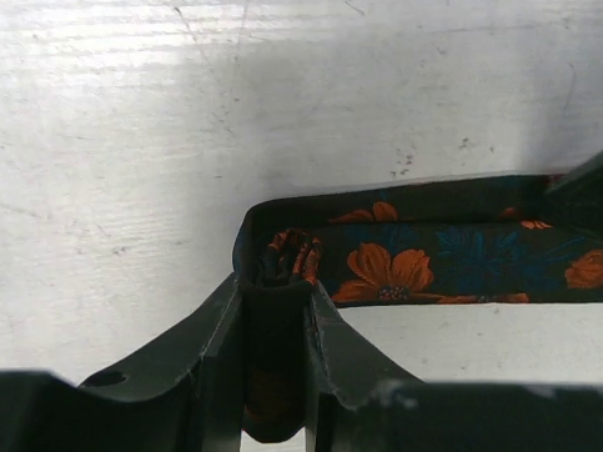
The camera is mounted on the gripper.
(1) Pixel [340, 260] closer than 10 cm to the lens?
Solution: No
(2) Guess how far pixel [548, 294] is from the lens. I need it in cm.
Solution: About 21.2 cm.
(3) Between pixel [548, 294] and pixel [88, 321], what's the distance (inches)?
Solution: Best guess: 7.7 in.
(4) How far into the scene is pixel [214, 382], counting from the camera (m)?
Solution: 0.071 m, roughly.
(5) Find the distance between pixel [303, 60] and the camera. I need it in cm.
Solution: Approximately 18.1 cm.
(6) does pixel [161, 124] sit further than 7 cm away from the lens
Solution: Yes
